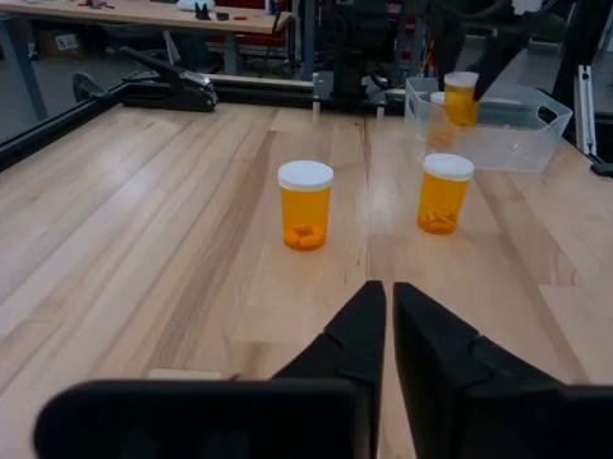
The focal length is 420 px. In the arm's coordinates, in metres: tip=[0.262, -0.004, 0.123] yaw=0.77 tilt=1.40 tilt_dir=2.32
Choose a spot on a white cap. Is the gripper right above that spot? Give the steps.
White cap: at (304, 176)
Where the gripper would land: below the image
Error right in the image ~ -0.048 m
Error up in the image ~ 0.232 m
Image right, in the arm's axes = (cos(yaw), sin(yaw)) = (cos(0.77), sin(0.77)) = (0.718, 0.696)
Image up, in the arm's axes = (-sin(yaw), cos(yaw)) = (-0.696, 0.718)
Move = error right * image right + error up * image up = -0.048 * (0.718, 0.696) + 0.232 * (-0.696, 0.718) = (-0.196, 0.133) m
Target = tip + move = (0.262, -0.004) + (-0.196, 0.133) = (0.066, 0.129) m
Distance to move = sqrt((-0.196)**2 + 0.133**2) = 0.237 m
Lined up (within 0.02 m)? 0.237 >= 0.02, so no
